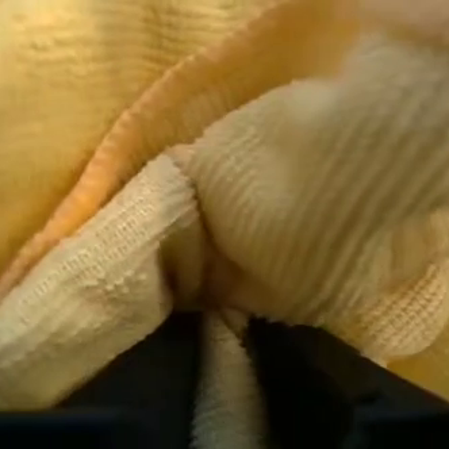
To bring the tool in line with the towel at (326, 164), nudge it right.
